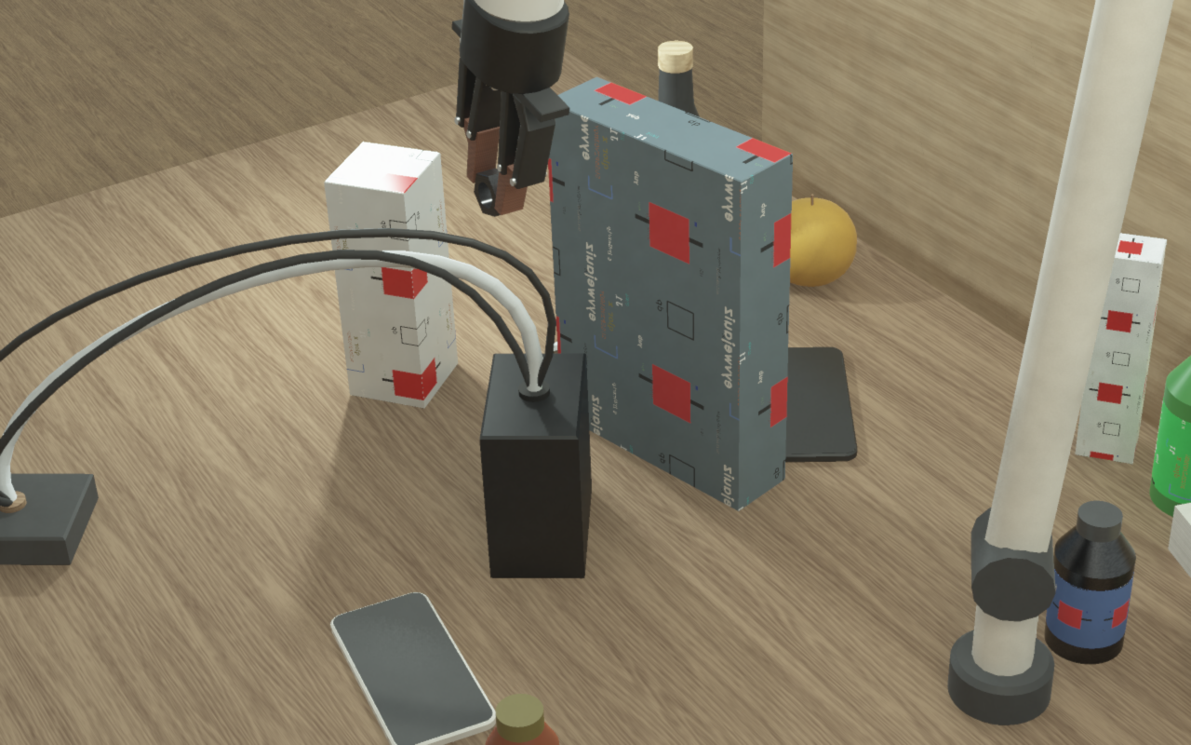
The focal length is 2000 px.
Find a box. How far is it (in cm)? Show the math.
Pixel: (675, 286)
Edge pixels: (663, 469), (671, 106)
Size in pixels = √((671 − 663)² + (469 − 106)²) = 363 px
Physical size ≈ 29.8 cm
Distance from the camera = focal length × physical size ÷ size in pixels = 2000 × 29.8 ÷ 363 = 164.2 cm
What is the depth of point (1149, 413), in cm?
207.8
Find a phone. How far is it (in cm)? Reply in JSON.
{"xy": [818, 407], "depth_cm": 166.4}
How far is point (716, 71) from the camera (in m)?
4.384
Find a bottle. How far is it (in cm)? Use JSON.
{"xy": [1090, 587], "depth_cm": 136.7}
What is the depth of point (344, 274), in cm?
164.6
